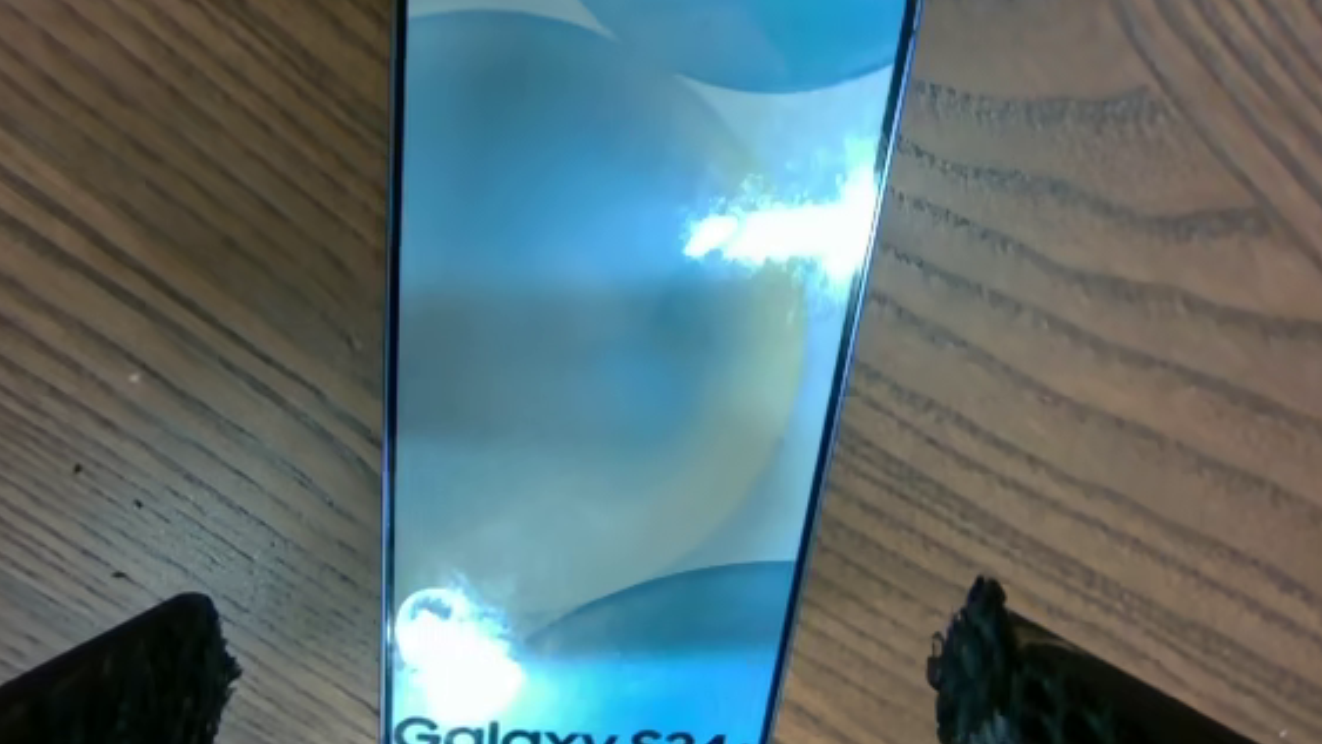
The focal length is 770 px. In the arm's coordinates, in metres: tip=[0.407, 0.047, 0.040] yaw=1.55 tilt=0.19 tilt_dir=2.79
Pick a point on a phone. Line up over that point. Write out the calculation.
Phone: at (632, 348)
Going straight down, the gripper lands at: (580, 508)
Gap right in the picture ≈ 0.007 m
Gap up in the picture ≈ 0.028 m
Picture right, in the arm's axes = (cos(yaw), sin(yaw)) = (cos(1.55), sin(1.55)) = (0.021, 1.000)
Picture up, in the arm's axes = (-sin(yaw), cos(yaw)) = (-1.000, 0.021)
Move = gap right * picture right + gap up * picture up = 0.007 * (0.021, 1.000) + 0.028 * (-1.000, 0.021) = (-0.028, 0.008) m
Goal = tip + move = (0.407, 0.047) + (-0.028, 0.008) = (0.379, 0.055) m
Length of the move = sqrt((-0.028)^2 + 0.008^2) = 0.029 m
Lined up to begin with (within 0.02 m)? 0.029 >= 0.02, so no
